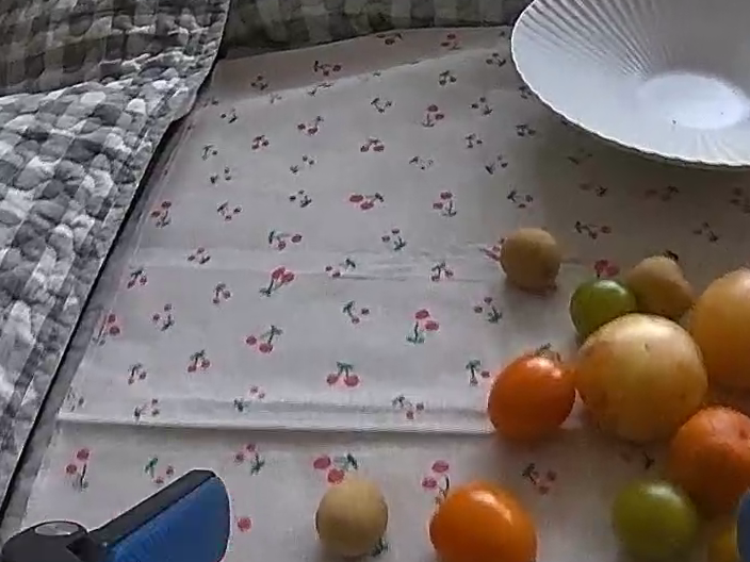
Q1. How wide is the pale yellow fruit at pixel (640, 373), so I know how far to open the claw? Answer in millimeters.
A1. Approximately 47 mm.

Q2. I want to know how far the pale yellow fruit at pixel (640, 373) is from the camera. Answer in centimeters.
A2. 28.3 cm from the camera.

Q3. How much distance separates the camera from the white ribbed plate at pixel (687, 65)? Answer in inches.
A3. The white ribbed plate at pixel (687, 65) sits about 18.2 in away.

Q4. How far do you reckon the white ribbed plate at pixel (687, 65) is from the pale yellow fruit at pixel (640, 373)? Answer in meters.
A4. Estimated: 0.257 m.

